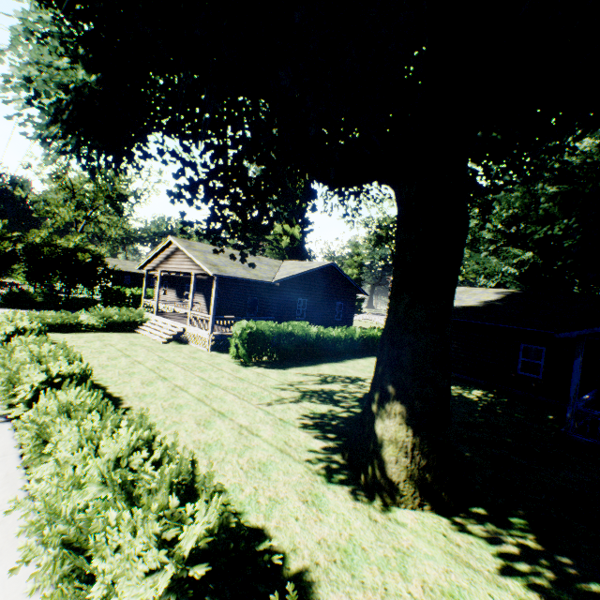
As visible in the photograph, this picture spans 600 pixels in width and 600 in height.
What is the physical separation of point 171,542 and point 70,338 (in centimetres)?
1738

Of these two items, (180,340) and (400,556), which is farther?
(180,340)

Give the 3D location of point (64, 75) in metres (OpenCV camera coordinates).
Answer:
(-4.30, -4.09, 5.47)

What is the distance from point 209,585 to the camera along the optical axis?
3145mm

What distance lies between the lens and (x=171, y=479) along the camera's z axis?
12.8 feet

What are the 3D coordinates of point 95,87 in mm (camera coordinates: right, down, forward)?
(-4076, -4225, 5969)

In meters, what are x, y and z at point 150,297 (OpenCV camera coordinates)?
(-17.31, -0.27, 34.72)

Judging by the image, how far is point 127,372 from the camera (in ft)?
39.8

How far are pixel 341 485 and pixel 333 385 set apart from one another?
715cm

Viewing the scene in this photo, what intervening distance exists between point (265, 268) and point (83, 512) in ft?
62.5

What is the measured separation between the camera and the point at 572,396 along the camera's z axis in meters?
10.4

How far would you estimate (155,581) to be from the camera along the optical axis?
113 inches

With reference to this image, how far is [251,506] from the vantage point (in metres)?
5.49

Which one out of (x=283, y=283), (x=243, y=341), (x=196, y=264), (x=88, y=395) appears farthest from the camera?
(x=283, y=283)

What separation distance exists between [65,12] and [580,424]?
20106mm

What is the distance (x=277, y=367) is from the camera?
51.1 ft

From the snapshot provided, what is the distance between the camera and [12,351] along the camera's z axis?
1072 centimetres

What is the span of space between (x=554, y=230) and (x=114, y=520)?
94.8 ft

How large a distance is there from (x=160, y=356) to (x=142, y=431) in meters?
10.9

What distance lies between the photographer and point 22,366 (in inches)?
331

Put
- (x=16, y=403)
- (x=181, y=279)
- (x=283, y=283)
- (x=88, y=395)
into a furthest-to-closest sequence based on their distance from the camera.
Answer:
(x=181, y=279) > (x=283, y=283) > (x=16, y=403) > (x=88, y=395)

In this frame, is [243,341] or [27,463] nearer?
[27,463]

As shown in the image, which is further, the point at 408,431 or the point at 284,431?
the point at 284,431
